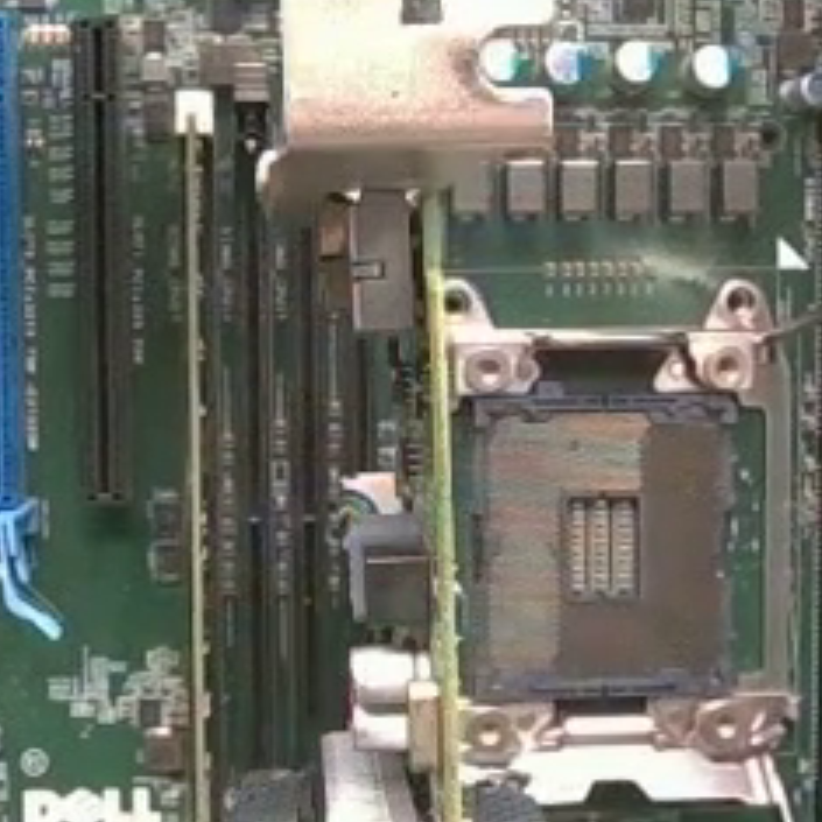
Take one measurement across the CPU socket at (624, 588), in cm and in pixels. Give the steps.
True size ~ 8.6 cm
Edges: (619, 334), (628, 785)
Size in the image = sqrt((628 - 619)**2 + (785 - 334)**2) = 451 px
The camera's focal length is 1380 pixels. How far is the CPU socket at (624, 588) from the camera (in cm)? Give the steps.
Depth = focal length * true size / size in the image = 1380 * 8.6 / 451 = 26.3 cm
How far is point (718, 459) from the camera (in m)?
0.270
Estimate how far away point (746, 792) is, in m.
0.263
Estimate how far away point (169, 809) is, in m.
0.269
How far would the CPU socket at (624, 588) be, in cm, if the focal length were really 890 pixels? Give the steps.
Depth = focal length * true size / size in the image = 890 * 8.6 / 451 = 17.0 cm
